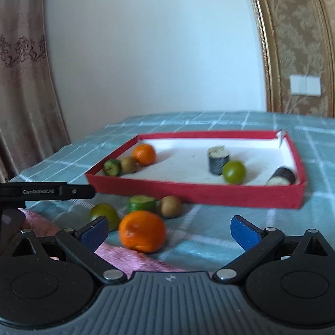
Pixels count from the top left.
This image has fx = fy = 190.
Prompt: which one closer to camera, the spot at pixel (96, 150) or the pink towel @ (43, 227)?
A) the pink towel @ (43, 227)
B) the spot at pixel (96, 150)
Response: A) the pink towel @ (43, 227)

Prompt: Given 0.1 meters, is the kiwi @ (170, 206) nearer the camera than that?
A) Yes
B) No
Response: B) No

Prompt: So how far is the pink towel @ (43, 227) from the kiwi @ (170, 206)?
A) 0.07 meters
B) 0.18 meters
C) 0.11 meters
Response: B) 0.18 meters

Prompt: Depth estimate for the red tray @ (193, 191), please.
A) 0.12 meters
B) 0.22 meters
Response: B) 0.22 meters

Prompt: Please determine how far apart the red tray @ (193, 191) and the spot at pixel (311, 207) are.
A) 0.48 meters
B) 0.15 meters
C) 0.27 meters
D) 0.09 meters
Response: B) 0.15 meters

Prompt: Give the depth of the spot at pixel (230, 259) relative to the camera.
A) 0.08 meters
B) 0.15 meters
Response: B) 0.15 meters

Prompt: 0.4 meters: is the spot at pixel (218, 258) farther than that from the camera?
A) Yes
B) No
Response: B) No

